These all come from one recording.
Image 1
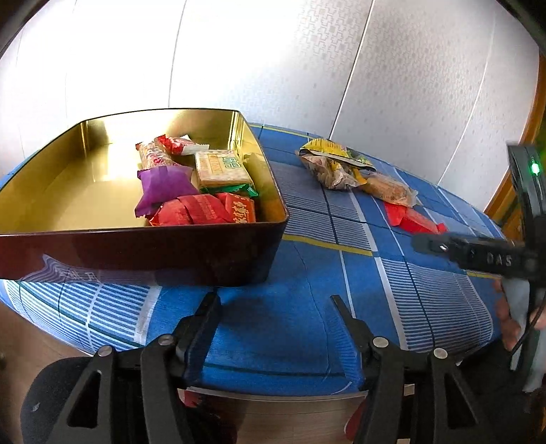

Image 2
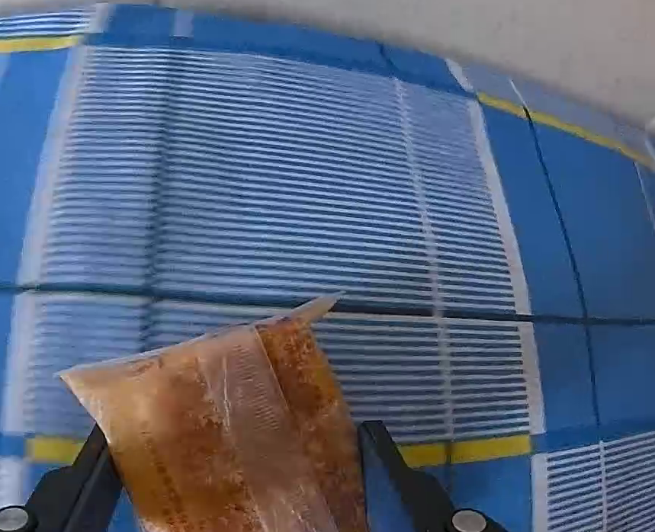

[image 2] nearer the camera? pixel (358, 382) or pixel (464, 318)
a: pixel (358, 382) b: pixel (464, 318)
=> a
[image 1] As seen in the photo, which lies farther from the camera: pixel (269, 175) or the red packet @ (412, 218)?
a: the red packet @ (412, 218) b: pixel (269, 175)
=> a
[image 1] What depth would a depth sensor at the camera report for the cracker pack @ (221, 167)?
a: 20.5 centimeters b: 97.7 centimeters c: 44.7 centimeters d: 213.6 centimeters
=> a
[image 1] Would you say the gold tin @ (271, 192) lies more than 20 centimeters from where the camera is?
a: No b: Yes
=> a
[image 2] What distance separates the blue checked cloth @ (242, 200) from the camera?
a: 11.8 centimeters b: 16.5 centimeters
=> b
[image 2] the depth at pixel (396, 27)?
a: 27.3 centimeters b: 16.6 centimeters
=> a
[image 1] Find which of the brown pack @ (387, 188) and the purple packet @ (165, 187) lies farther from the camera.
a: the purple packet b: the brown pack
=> b
